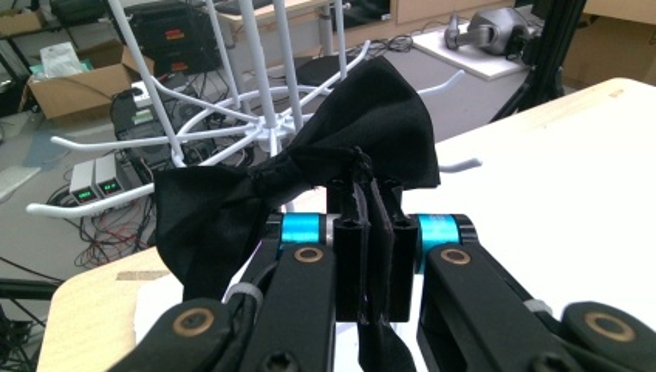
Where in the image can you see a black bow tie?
(310, 174)

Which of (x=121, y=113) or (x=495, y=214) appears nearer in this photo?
(x=495, y=214)

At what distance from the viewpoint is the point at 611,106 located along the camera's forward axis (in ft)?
1.794

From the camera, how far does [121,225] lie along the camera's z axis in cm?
134.9

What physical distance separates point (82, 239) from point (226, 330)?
1.586m

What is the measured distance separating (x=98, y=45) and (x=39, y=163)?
0.833 m

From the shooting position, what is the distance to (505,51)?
7.037 ft

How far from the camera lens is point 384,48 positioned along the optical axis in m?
2.590

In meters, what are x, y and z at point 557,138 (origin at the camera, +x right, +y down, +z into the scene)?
(0.338, -0.070, 0.491)

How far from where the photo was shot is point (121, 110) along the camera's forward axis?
1333mm

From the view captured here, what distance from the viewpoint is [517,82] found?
199.6 centimetres

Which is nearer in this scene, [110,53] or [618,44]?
[618,44]

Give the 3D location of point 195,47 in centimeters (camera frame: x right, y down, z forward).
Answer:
(-94.0, -98.2, 236.8)

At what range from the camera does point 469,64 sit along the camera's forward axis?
214.6 cm

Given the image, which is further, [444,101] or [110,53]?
[110,53]

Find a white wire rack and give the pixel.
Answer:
[266, 117]

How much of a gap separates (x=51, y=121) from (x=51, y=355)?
2.408m

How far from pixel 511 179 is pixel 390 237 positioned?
1.381ft

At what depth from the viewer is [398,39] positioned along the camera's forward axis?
2.700 m
